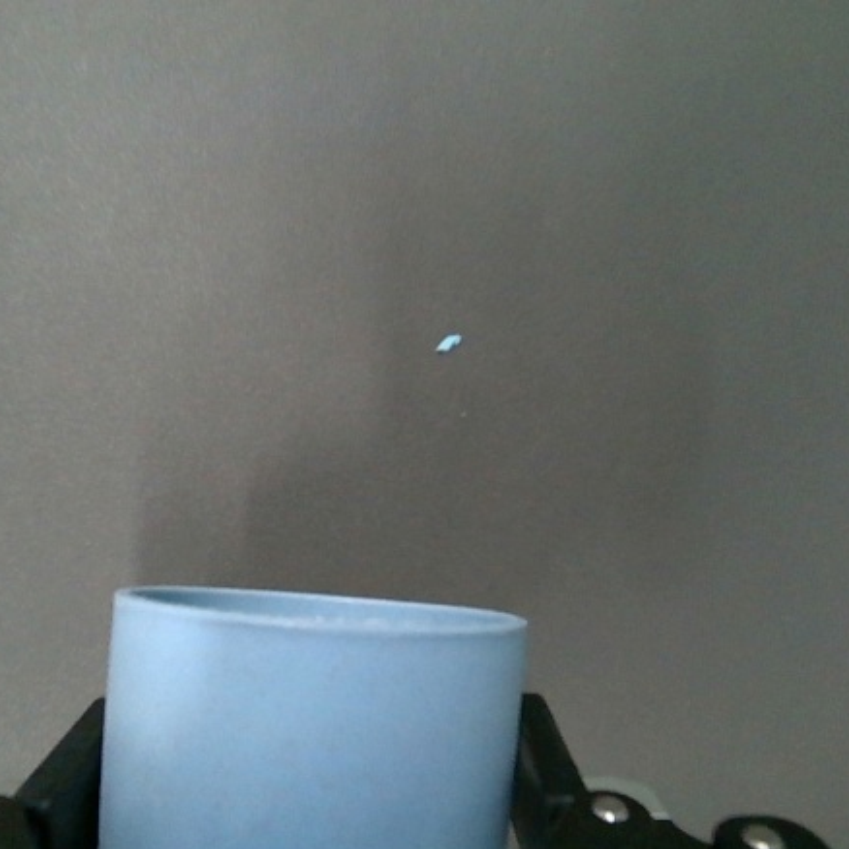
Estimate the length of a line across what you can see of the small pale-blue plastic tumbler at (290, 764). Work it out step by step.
Real span ≈ 6.7 cm
Endpoints: (102, 756), (511, 775)
Span in the image = sqrt((511 - 102)^2 + (775 - 756)^2) = 409 px
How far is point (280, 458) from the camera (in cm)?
20.7
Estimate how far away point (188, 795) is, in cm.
10.8
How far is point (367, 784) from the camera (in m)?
0.11
